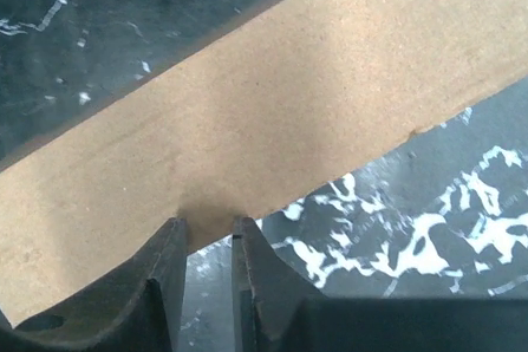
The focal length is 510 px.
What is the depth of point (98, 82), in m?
0.243
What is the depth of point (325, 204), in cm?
23.7
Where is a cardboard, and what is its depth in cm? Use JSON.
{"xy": [411, 32], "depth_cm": 13.1}
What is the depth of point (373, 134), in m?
0.140
